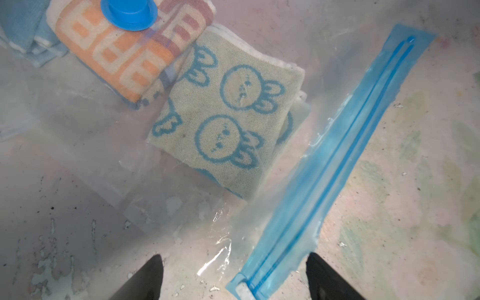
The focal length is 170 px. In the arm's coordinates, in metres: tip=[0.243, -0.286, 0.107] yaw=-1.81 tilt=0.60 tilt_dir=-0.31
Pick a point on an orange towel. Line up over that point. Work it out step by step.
Orange towel: at (116, 59)
Going straight down, the gripper lands at: (230, 219)
Error right in the picture ≈ -0.124 m
Error up in the picture ≈ 0.161 m
Picture right, in the arm's axes = (cos(yaw), sin(yaw)) = (cos(-1.81), sin(-1.81)) = (-0.237, -0.972)
Picture up, in the arm's axes = (-sin(yaw), cos(yaw)) = (0.972, -0.237)
Move = error right × picture right + error up × picture up = -0.124 × (-0.237, -0.972) + 0.161 × (0.972, -0.237) = (0.186, 0.082) m
Goal = tip + move = (0.243, -0.286) + (0.186, 0.082) = (0.429, -0.204) m
Distance to move = √(0.186² + 0.082²) = 0.203 m
Lined up to begin with (within 0.02 m)? 0.203 ≥ 0.02, so no
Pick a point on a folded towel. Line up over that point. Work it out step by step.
Folded towel: at (225, 114)
Going straight down, the gripper lands at: (230, 219)
Error right in the picture ≈ -0.007 m
Error up in the picture ≈ 0.108 m
Picture right, in the arm's axes = (cos(yaw), sin(yaw)) = (cos(-1.81), sin(-1.81)) = (-0.237, -0.972)
Picture up, in the arm's axes = (-sin(yaw), cos(yaw)) = (0.972, -0.237)
Move = error right × picture right + error up × picture up = -0.007 × (-0.237, -0.972) + 0.108 × (0.972, -0.237) = (0.107, -0.019) m
Goal = tip + move = (0.243, -0.286) + (0.107, -0.019) = (0.350, -0.305) m
Distance to move = √(0.107² + (-0.019)²) = 0.109 m
Lined up to begin with (within 0.02 m)? 0.109 ≥ 0.02, so no
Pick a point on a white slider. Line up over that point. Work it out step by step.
White slider: at (244, 289)
Going straight down, the gripper lands at: (230, 219)
Error right in the picture ≈ 0.015 m
Error up in the picture ≈ -0.068 m
Picture right, in the arm's axes = (cos(yaw), sin(yaw)) = (cos(-1.81), sin(-1.81)) = (-0.237, -0.972)
Picture up, in the arm's axes = (-sin(yaw), cos(yaw)) = (0.972, -0.237)
Move = error right × picture right + error up × picture up = 0.015 × (-0.237, -0.972) + (-0.068) × (0.972, -0.237) = (-0.070, 0.002) m
Goal = tip + move = (0.243, -0.286) + (-0.070, 0.002) = (0.173, -0.284) m
Distance to move = √((-0.070)² + 0.002²) = 0.070 m
Lined up to begin with (within 0.02 m)? 0.070 ≥ 0.02, so no
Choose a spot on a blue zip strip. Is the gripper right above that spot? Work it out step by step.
Blue zip strip: at (338, 155)
Going straight down, the gripper lands at: (230, 219)
Error right in the picture ≈ 0.126 m
Error up in the picture ≈ 0.068 m
Picture right, in the arm's axes = (cos(yaw), sin(yaw)) = (cos(-1.81), sin(-1.81)) = (-0.237, -0.972)
Picture up, in the arm's axes = (-sin(yaw), cos(yaw)) = (0.972, -0.237)
Move = error right × picture right + error up × picture up = 0.126 × (-0.237, -0.972) + 0.068 × (0.972, -0.237) = (0.036, -0.139) m
Goal = tip + move = (0.243, -0.286) + (0.036, -0.139) = (0.279, -0.425) m
Distance to move = √(0.036² + (-0.139)²) = 0.144 m
Lined up (within 0.02 m)? 0.144 ≥ 0.02, so no
